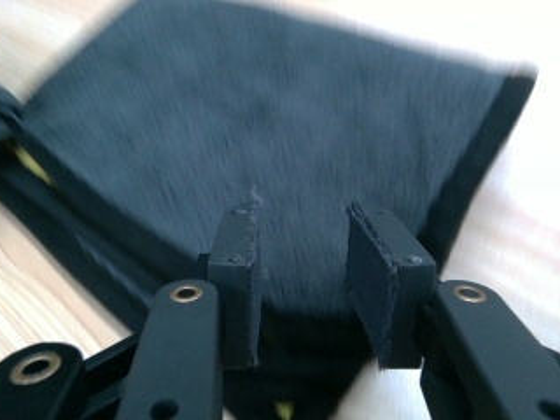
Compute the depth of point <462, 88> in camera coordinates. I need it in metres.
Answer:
0.142 m
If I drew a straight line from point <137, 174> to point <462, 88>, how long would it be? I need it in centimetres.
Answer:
12.5 cm
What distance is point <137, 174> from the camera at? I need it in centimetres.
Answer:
14.2 cm
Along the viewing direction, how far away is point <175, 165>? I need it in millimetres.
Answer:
142 mm
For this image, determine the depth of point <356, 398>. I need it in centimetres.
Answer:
9.9 cm
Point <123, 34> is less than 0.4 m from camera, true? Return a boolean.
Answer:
true
